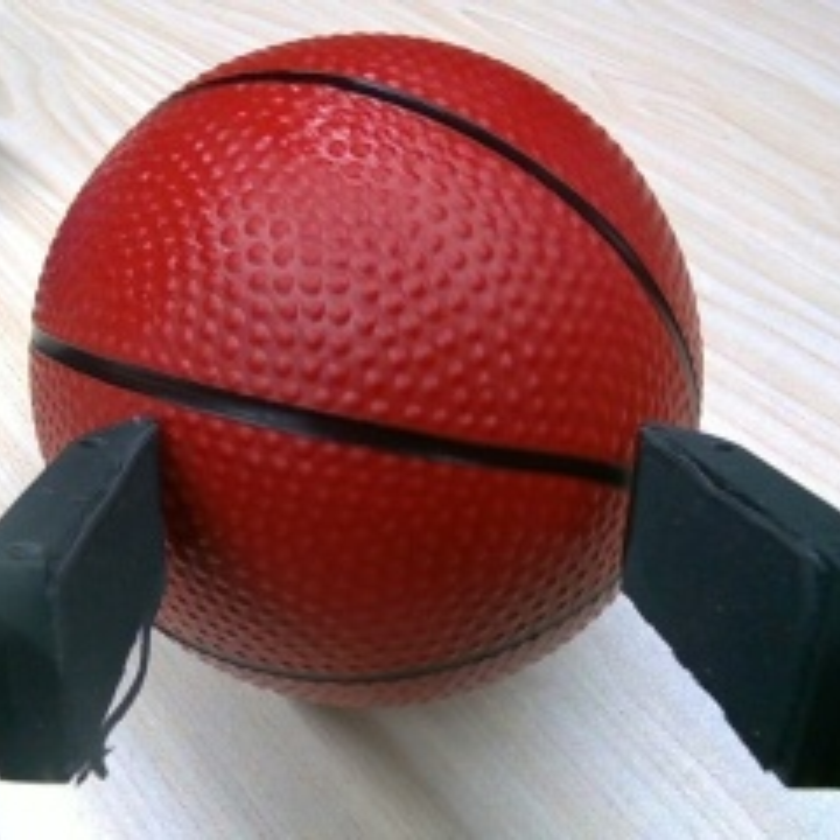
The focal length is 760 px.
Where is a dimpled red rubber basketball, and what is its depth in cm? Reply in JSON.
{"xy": [369, 281], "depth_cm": 8.8}
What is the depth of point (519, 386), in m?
0.089
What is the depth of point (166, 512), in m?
0.096
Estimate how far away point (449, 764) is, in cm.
17.2
